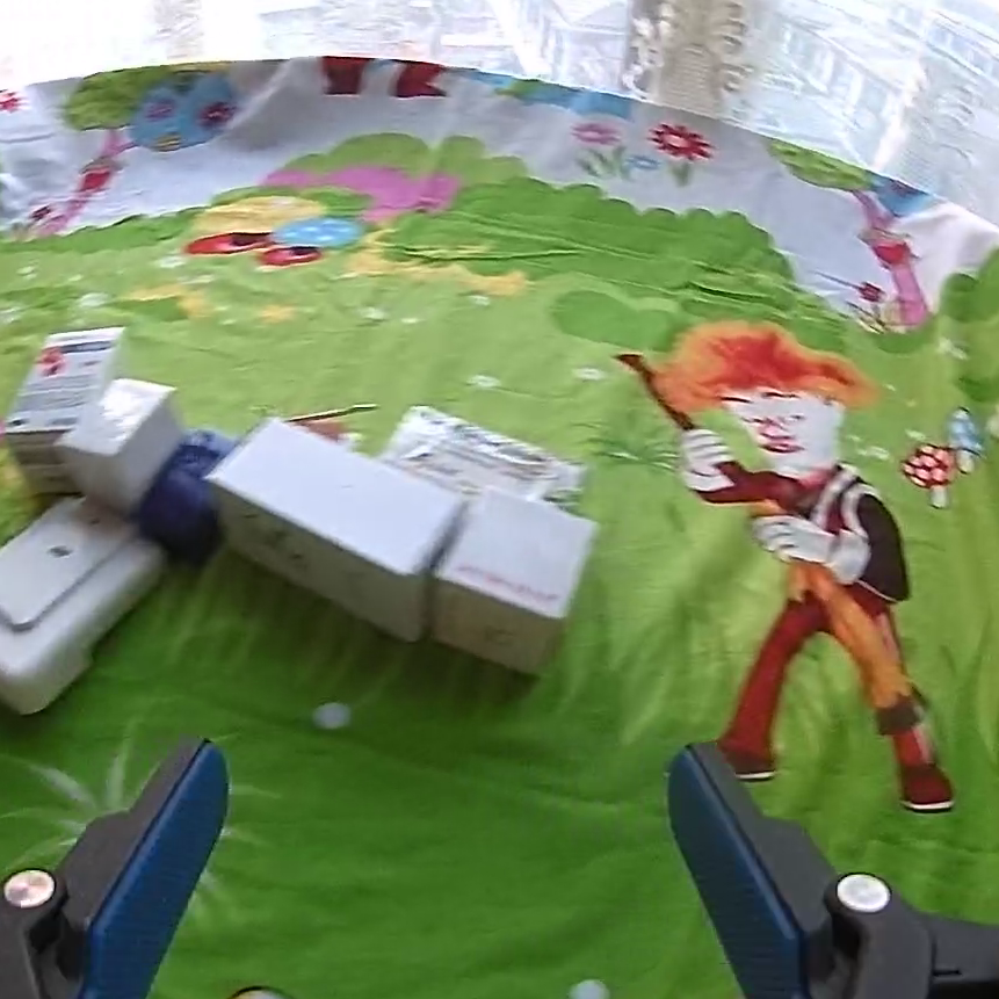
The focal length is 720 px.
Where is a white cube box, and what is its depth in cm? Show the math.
Pixel: (515, 574)
Edge pixels: (478, 656), (536, 499)
Apparent size = √((536 − 478)² + (656 − 499)²) = 167 px
Physical size ≈ 5.5 cm
Distance = focal length × physical size ÷ apparent size = 720 × 5.5 ÷ 167 = 23.7 cm
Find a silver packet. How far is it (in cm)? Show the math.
Pixel: (483, 453)
Edge pixels: (394, 431), (571, 495)
Apparent size = √((571 − 394)² + (495 − 431)²) = 188 px
Physical size ≈ 7.1 cm
Distance = focal length × physical size ÷ apparent size = 720 × 7.1 ÷ 188 = 27.2 cm
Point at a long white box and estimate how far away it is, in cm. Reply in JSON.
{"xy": [334, 515], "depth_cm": 22.5}
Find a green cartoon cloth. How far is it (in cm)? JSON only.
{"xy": [439, 818], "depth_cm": 21.2}
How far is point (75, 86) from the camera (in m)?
0.48
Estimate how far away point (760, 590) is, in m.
0.26
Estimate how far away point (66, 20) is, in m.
0.44
